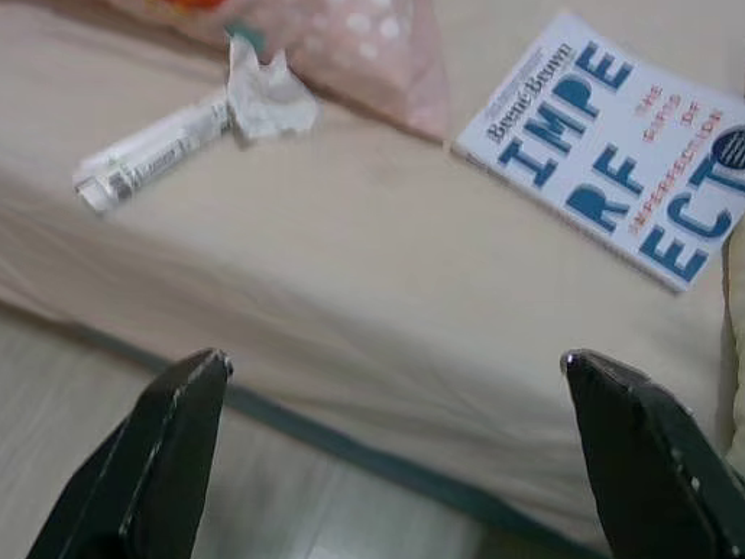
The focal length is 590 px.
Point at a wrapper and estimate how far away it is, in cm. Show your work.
Location: (190, 129)
Edge pixels: (78, 196), (229, 110)
Apparent size = sqrt((229 - 78)^2 + (196 - 110)^2) = 174 px
Actual size ≈ 12.6 cm
Distance = focal length * actual size / apparent size = 590 * 12.6 / 174 = 42.7 cm
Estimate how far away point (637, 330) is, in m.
0.402
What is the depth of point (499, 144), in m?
0.462
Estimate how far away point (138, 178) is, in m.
0.416
